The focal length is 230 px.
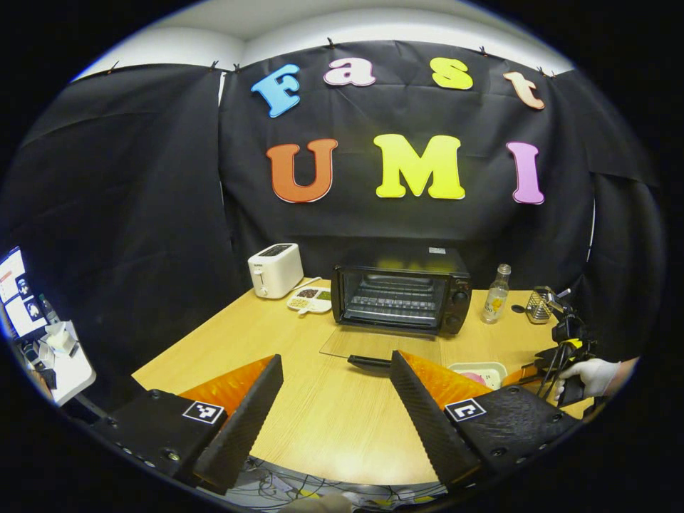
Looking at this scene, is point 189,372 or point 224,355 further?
point 224,355

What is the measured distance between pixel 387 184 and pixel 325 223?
0.287 m

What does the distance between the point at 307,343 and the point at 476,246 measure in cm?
68.2

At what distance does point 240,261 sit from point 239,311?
0.402 meters

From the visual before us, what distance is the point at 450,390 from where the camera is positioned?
8.3 cm

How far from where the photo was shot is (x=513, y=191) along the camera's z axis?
0.632 metres

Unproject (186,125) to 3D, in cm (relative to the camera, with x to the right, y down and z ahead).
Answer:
(-63.7, -62.2, 62.0)

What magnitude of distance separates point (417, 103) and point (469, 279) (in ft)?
2.418

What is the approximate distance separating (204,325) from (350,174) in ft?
2.489

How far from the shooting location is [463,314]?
0.445 metres

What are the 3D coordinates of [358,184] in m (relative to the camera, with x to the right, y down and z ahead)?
(0.059, -0.299, 0.798)

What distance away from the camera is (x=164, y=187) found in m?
0.628

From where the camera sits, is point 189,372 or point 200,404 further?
point 189,372

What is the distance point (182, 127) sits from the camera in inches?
24.03

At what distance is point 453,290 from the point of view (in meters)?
0.438

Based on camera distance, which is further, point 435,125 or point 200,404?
point 435,125

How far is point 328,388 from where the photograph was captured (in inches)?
14.47

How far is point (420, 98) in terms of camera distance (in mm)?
622

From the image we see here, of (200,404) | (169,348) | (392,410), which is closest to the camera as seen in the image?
(200,404)

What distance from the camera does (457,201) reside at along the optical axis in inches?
28.17

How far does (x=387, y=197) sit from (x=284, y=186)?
409 mm

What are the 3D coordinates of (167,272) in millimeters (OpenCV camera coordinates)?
(-681, 65, 694)

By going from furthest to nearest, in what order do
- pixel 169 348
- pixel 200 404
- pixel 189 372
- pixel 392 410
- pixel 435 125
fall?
pixel 435 125 > pixel 169 348 > pixel 189 372 > pixel 392 410 > pixel 200 404
